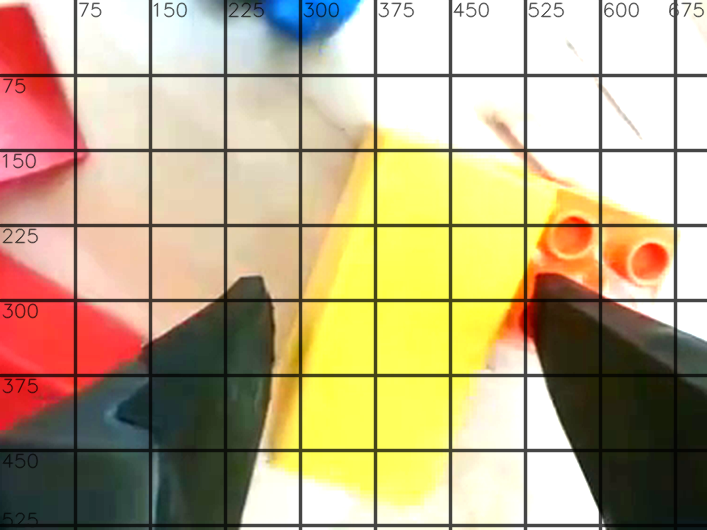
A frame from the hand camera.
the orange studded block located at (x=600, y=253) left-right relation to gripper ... Right
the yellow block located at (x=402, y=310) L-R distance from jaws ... 0.003 meters left
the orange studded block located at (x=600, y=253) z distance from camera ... 0.112 meters
